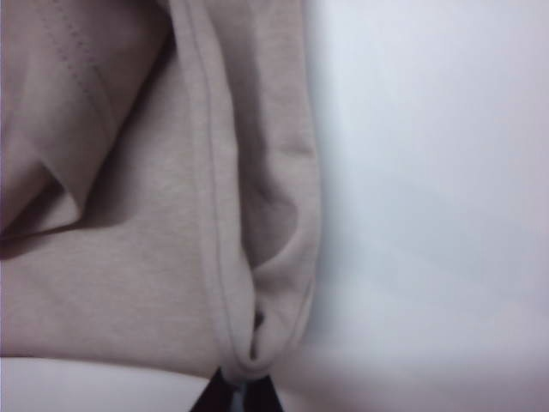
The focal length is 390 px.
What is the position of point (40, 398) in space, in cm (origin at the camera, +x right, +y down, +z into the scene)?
(-11.3, 9.2, 18.5)

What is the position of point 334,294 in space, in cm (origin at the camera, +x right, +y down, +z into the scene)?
(1.8, 3.0, 13.2)

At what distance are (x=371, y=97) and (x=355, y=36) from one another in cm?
2.0

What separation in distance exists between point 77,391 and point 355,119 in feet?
0.553

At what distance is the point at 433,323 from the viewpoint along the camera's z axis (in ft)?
0.392

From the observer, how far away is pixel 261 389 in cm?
8.1

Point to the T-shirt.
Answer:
(214,240)

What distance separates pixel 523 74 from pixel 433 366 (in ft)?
0.290

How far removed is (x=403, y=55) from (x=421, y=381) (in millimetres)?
100

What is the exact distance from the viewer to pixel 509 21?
0.350ft

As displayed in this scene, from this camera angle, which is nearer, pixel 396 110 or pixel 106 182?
pixel 396 110

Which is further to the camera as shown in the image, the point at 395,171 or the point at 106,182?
the point at 106,182

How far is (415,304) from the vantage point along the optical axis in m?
0.121

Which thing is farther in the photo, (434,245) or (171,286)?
(171,286)

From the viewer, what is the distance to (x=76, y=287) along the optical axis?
156mm

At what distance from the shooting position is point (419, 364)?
12.2 centimetres

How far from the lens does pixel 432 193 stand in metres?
0.117

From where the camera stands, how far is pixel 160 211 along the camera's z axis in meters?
0.148
